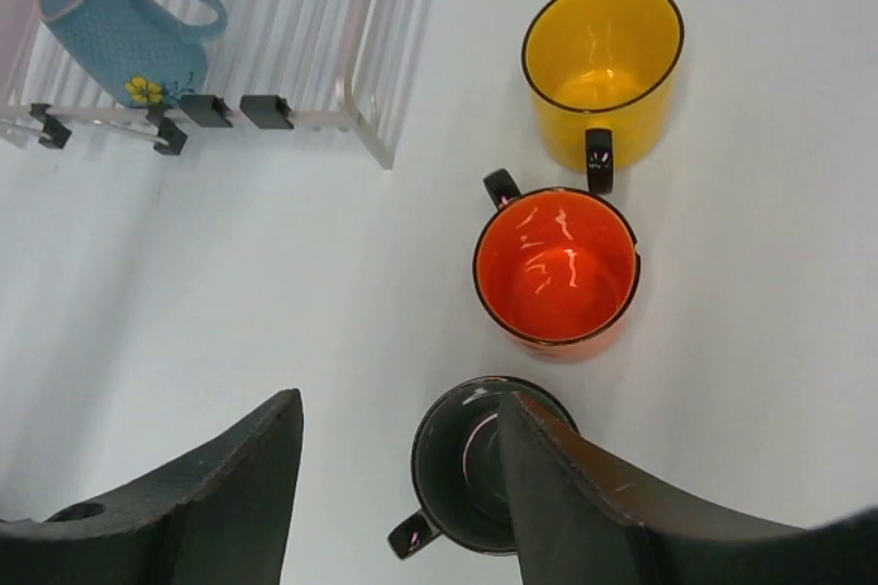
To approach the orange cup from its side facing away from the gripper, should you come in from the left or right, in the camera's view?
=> Right.
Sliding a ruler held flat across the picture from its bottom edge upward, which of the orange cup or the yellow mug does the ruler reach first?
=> The orange cup.
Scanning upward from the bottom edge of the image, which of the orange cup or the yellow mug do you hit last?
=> The yellow mug.
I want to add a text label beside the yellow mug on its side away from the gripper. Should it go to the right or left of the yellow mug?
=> Right.
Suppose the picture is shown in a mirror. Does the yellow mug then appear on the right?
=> No.
